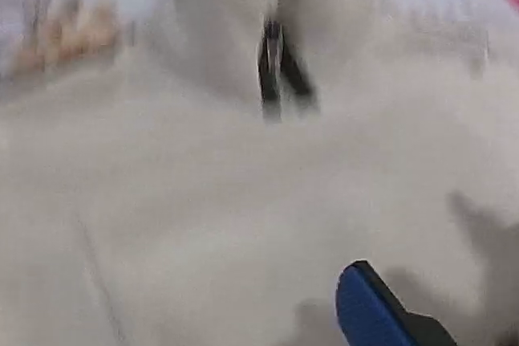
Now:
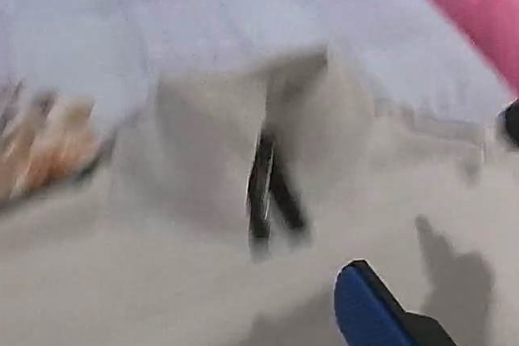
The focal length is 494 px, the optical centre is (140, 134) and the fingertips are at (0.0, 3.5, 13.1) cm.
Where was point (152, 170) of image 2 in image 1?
[169, 42]
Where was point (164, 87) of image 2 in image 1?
out of view
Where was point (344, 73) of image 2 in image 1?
out of view
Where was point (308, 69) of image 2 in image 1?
out of view
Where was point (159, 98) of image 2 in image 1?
out of view
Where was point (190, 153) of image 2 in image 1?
[203, 29]
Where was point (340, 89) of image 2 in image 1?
out of view
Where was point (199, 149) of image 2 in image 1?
[211, 25]
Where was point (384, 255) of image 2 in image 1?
[391, 126]
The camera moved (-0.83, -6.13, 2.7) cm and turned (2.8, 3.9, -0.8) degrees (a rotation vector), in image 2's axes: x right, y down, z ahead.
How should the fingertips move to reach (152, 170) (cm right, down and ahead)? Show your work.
Match in image 1: (169, 42)
Lens distortion: small
Corrected for the turn = (169, 42) rotated by (-2.8, -3.9, 0.8) degrees = (136, 67)
Parallax in y = 67 − 170 = -103 px
Pixels from centre = 67 − 134 = -67 px
Depth = (focal length × move down − pixels from centre × move ahead) / parallax = (494 × (-6.13) − (-67) × 2.7) / (-103) = (-3028.22 − (-180.9)) / (-103) = -2847.32 / (-103) = 27.6 cm
Right of the camera = (x − centre x) × depth / focal length = (152 − 140) × 27.6 / 494 = 0.7 cm
Down from the camera = (y − centre y) × depth / focal length = (170 − 134) × 27.6 / 494 = 2.0 cm
Offset = (right, down, depth) − fingertips = (0.7, 2.0, 27.6) − (0.0, 3.5, 13.1) = (0.7, -1.5, 14.5) cm
Between the fingers? no
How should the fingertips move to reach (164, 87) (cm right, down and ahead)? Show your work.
Match in image 1: out of view, so can't triangulate
Depth ≈ 28.6 cm
Right of the camera = (x − centre x) × depth / focal length = (164 − 140) × 28.6 / 494 = 1.4 cm
Down from the camera = (y − centre y) × depth / focal length = (87 − 134) × 28.6 / 494 = -2.7 cm
Offset = (right, down, depth) − fingertips = (1.4, -2.7, 28.6) − (0.0, 3.5, 13.1) = (1.4, -6.2, 15.5) cm
Between the fingers? no
